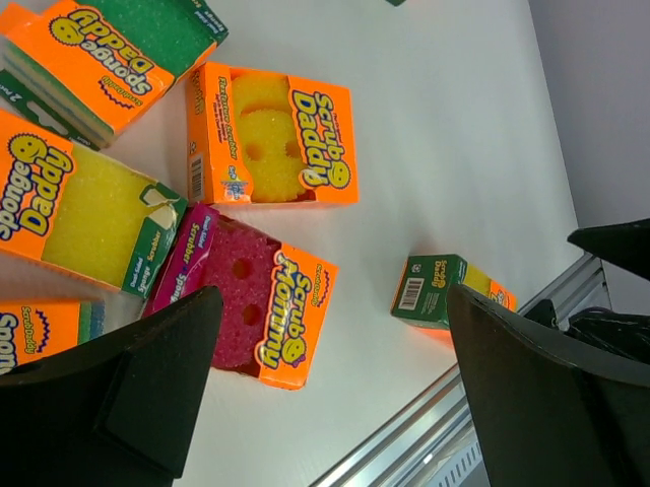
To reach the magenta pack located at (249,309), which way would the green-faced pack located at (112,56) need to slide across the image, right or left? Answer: Right.
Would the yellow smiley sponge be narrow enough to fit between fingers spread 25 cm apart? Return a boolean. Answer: True
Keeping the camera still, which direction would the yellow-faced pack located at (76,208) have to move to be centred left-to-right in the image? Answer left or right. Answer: Right.
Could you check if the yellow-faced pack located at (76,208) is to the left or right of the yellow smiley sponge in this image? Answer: Left.
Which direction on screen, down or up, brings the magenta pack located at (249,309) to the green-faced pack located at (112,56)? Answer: Up.
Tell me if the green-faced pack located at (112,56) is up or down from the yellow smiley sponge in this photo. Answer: Up.
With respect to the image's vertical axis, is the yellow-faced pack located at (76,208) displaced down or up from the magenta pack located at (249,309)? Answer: Up.
